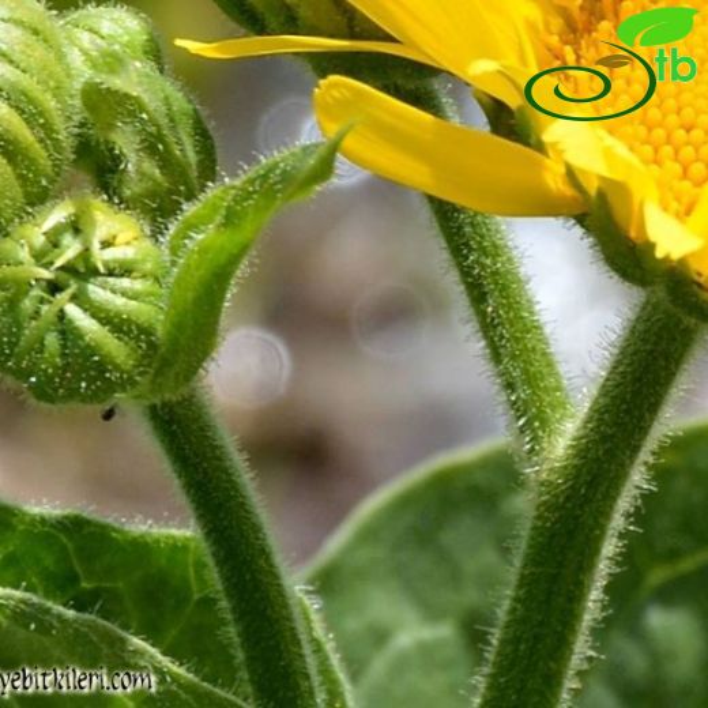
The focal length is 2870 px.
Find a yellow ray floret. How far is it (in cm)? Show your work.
Position in the image: (443, 153)
Edges: (315, 104), (582, 210)
Span in the image = sqrt((582 - 315)^2 + (210 - 104)^2) = 287 px
Real span ≈ 1.4 cm
Depth = focal length * real span / span in the image = 2870 * 1.4 / 287 = 14.0 cm
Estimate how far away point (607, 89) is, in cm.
14.7
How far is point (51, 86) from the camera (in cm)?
14.4
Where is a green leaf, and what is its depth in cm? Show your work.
Position in the image: (223, 255)
Edges: (150, 394), (335, 138)
Span in the image = sqrt((335 - 150)^2 + (394 - 138)^2) = 316 px
Real span ≈ 1.5 cm
Depth = focal length * real span / span in the image = 2870 * 1.5 / 316 = 13.6 cm
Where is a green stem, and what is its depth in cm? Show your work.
Position in the image: (583, 518)
Edges: (509, 705), (665, 301)
Span in the image = sqrt((665 - 509)^2 + (705 - 301)^2) = 433 px
Real span ≈ 2.2 cm
Depth = focal length * real span / span in the image = 2870 * 2.2 / 433 = 14.6 cm
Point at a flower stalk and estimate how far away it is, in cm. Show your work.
Position in the image: (503, 308)
Edges: (418, 87), (552, 444)
Span in the image = sqrt((552 - 418)^2 + (444 - 87)^2) = 381 px
Real span ≈ 2.0 cm
Depth = focal length * real span / span in the image = 2870 * 2.0 / 381 = 15.1 cm
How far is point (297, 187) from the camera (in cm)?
13.2
